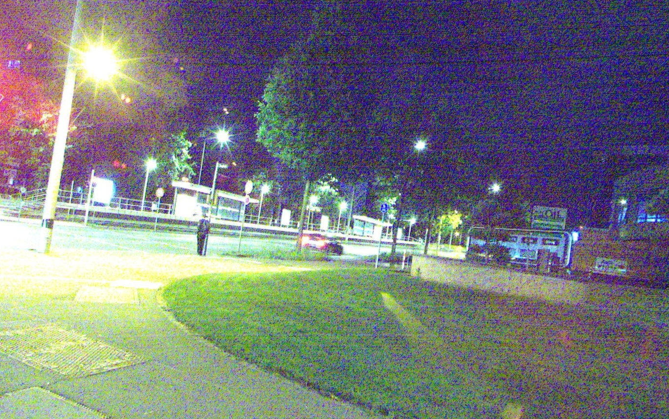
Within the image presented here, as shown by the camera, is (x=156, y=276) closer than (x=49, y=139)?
Yes

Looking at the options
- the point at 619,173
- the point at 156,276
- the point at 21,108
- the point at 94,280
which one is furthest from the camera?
the point at 619,173

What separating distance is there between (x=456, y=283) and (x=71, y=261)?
9.25 metres

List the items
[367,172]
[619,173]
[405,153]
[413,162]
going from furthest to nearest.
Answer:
[619,173], [405,153], [413,162], [367,172]

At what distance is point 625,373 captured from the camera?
5.09m

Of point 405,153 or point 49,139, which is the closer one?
point 405,153

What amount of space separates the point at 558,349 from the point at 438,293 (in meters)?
1.92

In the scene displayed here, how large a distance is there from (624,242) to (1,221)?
201 feet

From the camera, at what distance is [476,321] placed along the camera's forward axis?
20.3ft

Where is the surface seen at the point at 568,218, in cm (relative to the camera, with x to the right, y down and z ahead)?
(2803, 109, 6074)

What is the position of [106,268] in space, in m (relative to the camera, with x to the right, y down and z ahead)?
(-5.34, 1.32, 10.71)

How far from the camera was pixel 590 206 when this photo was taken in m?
61.1

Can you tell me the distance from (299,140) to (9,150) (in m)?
41.0

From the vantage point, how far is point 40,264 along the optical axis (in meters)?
10.1

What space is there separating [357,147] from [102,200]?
2531 cm

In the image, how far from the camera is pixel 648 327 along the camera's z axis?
6.63m

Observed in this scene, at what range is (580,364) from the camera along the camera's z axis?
522 centimetres

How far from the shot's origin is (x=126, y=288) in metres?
8.51

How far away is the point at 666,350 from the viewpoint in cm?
583

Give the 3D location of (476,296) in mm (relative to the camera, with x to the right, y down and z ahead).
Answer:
(2027, 1213, 7094)

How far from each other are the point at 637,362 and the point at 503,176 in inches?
2287

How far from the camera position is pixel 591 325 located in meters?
6.32
